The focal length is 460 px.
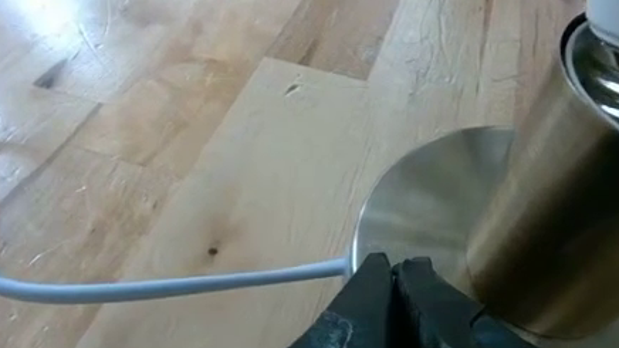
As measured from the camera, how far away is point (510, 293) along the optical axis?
99mm

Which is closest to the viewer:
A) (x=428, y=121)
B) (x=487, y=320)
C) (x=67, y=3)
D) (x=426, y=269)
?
(x=487, y=320)

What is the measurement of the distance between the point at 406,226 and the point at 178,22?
14.2 cm

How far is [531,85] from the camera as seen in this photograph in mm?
183

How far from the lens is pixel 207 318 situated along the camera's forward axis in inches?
4.89

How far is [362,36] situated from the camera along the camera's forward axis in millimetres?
203

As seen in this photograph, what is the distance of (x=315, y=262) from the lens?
0.134 metres

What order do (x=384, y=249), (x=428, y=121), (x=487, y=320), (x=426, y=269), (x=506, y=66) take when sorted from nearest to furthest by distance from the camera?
(x=487, y=320)
(x=426, y=269)
(x=384, y=249)
(x=428, y=121)
(x=506, y=66)

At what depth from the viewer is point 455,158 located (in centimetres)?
13.8

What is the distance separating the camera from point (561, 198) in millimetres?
77

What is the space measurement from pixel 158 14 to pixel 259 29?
4.5 cm

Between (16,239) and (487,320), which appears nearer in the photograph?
(487,320)

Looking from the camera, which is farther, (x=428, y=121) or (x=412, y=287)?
(x=428, y=121)

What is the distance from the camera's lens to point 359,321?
0.070 meters

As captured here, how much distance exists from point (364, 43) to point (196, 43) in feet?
0.230

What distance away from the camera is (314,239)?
0.139m

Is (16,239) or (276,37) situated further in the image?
(276,37)

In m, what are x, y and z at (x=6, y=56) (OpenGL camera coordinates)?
(-0.118, 0.046, -0.192)

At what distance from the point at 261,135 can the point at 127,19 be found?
0.302 feet

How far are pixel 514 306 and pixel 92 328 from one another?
10.6 cm

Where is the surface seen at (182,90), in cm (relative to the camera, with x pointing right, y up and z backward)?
(-4.7, 3.1, -18.0)

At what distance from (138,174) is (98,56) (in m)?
0.066

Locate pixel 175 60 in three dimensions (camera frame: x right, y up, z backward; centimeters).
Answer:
(-5.3, 4.5, -19.1)
